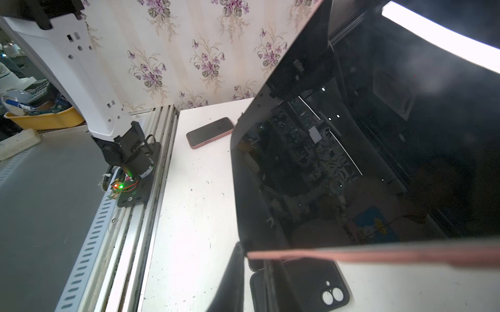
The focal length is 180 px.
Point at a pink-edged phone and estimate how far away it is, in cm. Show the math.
Position in the image: (210, 131)
Endpoints: (188, 142), (232, 123)
Size in the image = √((232 − 188)² + (142 − 123)²) = 48 px
Actual size ≈ 14.9 cm
Depth = focal length × actual size / size in the image = 180 × 14.9 / 48 = 55.9 cm
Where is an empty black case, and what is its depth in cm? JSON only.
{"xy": [311, 286], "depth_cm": 28.9}
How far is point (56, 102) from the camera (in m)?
0.611
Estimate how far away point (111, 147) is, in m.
0.378
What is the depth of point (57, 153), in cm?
57.0
